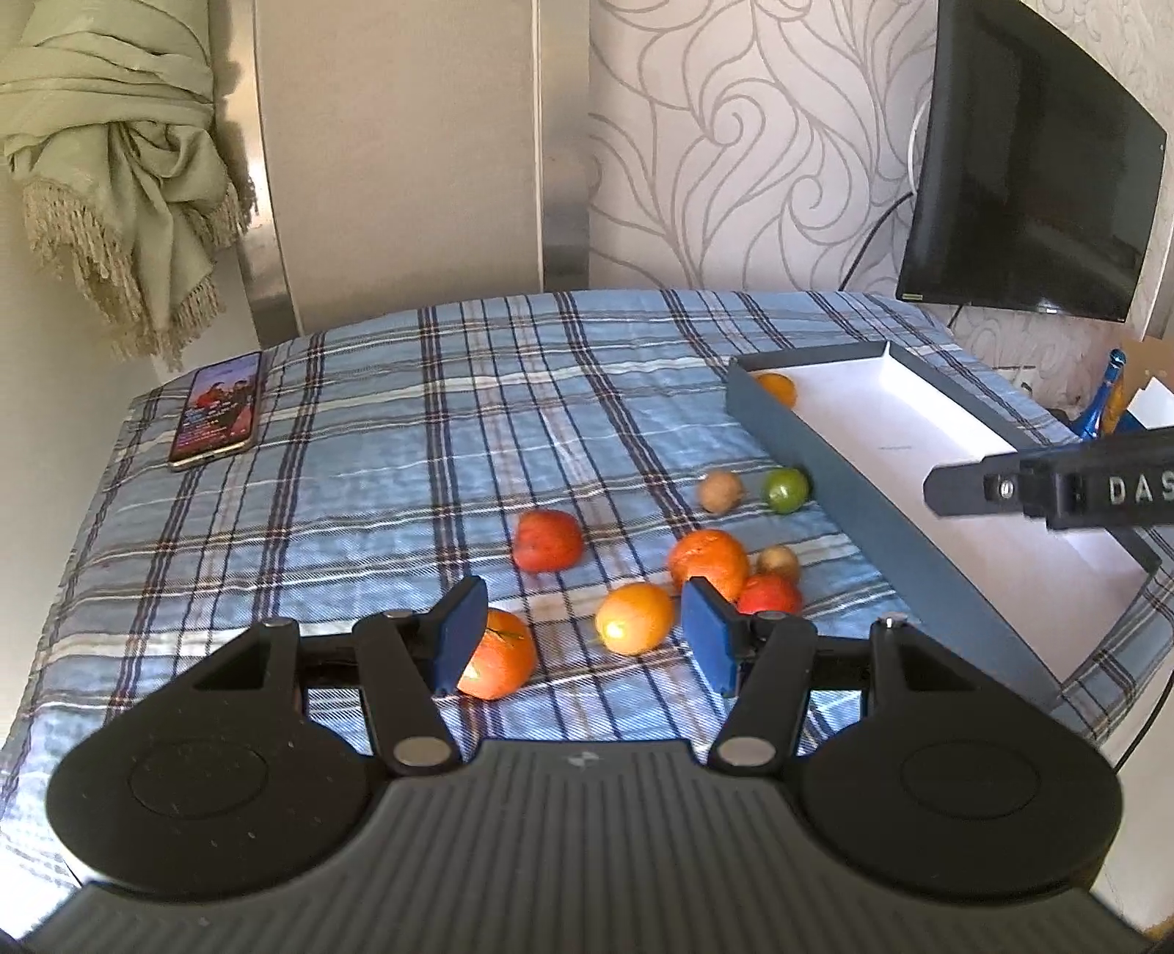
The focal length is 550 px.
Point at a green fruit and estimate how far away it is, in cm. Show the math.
Location: (784, 492)
Edge pixels: (786, 467), (786, 514)
Size in the image = 514 − 467 = 47 px
Physical size ≈ 2.7 cm
Distance = focal length × physical size / size in the image = 550 × 2.7 / 47 = 31.6 cm
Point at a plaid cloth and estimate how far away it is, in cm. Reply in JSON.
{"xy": [409, 435], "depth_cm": 36.7}
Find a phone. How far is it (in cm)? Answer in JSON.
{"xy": [218, 422], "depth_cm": 36.9}
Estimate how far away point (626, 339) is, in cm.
47.9
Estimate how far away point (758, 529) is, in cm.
29.7
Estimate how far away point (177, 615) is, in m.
0.23
